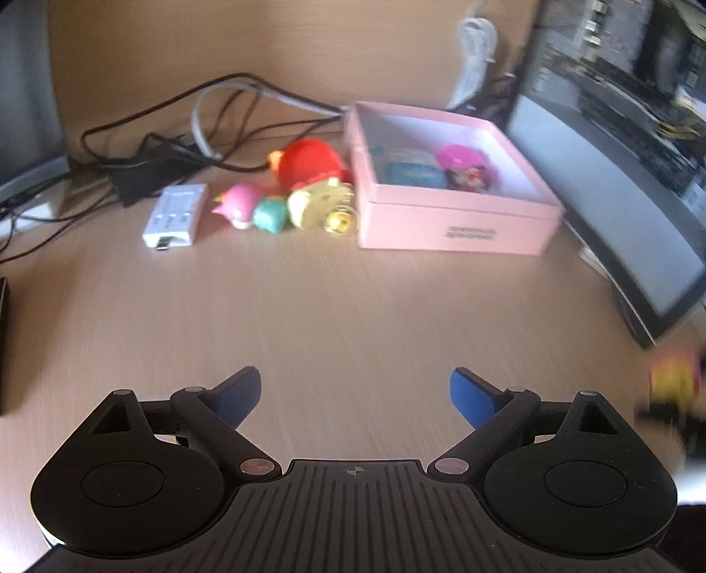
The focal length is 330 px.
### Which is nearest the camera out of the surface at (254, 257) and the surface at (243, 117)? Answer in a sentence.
From the camera's viewpoint, the closer of the surface at (254, 257) and the surface at (243, 117) is the surface at (254, 257).

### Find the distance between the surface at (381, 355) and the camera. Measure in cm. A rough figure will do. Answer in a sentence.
The surface at (381, 355) has a depth from the camera of 23 cm.

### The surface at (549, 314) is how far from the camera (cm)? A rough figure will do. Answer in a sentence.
In camera coordinates, the surface at (549, 314) has a depth of 27 cm.

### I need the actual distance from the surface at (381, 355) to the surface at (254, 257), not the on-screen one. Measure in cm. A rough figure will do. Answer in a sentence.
The actual distance between the surface at (381, 355) and the surface at (254, 257) is close to 13 cm.

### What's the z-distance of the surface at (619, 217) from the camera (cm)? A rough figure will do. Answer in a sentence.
Relative to the camera, the surface at (619, 217) sits at a depth of 27 cm.

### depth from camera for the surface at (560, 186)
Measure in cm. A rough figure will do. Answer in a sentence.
Along the camera's viewing axis, the surface at (560, 186) is 34 cm out.

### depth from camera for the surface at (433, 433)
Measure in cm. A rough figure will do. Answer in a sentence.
In this image, the depth of the surface at (433, 433) is roughly 20 cm.

